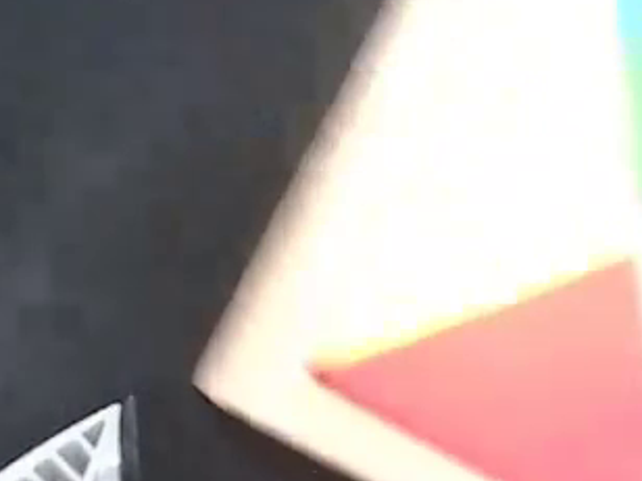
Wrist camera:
Q: What distance is there between pixel [520, 296] and pixel [542, 105] in cm? Return JSON.
A: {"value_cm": 3.4}
Q: Given pixel [144, 146] and pixel [461, 30], return the one farther from the camera. Return JSON.
A: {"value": "pixel [461, 30]"}
Q: Distance of pixel [401, 169] from the lens in cm? Return JSON.
A: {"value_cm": 16.0}
Q: Find out if pixel [542, 105] is farther than 10 centimeters from the camera
Return JSON.
A: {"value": true}
